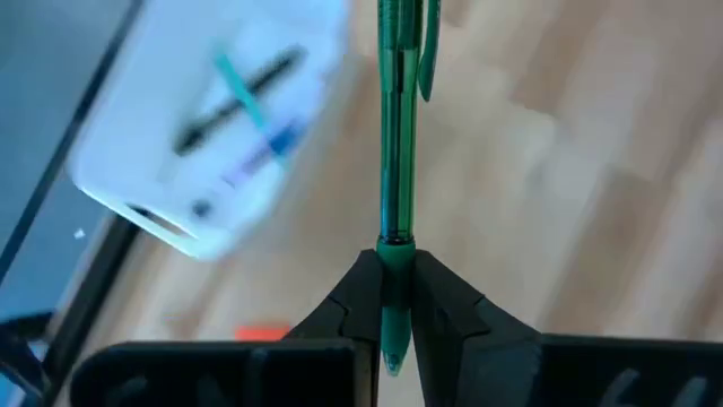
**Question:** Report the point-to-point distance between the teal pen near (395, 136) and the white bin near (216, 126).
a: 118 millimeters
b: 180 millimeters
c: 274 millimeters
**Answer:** c

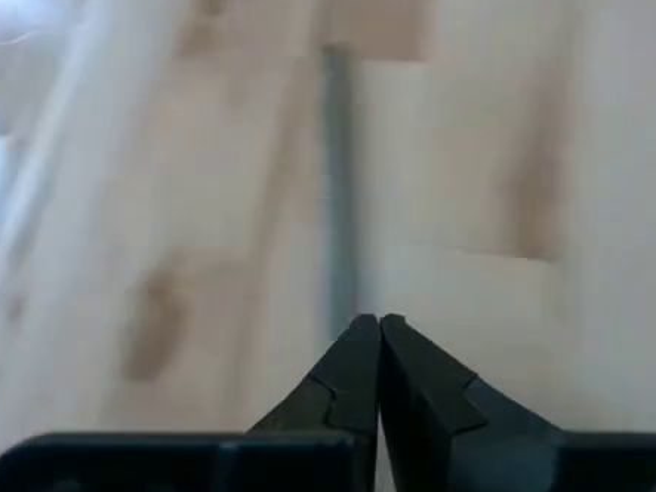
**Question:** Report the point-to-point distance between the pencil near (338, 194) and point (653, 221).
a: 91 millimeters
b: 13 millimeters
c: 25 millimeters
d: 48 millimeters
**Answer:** a

